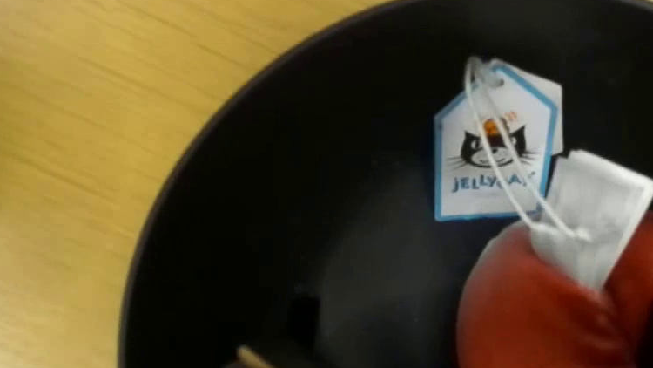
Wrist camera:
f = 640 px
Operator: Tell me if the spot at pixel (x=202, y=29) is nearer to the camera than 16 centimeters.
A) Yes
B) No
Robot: B) No
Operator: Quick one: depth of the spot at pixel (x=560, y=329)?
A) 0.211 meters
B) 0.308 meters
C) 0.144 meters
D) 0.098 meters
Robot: C) 0.144 meters
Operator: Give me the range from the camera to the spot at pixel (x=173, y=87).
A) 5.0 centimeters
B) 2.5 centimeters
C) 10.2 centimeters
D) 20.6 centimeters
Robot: D) 20.6 centimeters
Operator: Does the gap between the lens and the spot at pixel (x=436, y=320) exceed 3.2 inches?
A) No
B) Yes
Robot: B) Yes
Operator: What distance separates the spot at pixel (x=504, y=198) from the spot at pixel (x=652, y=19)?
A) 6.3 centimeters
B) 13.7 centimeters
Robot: A) 6.3 centimeters
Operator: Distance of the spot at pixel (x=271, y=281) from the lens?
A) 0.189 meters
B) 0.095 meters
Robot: A) 0.189 meters
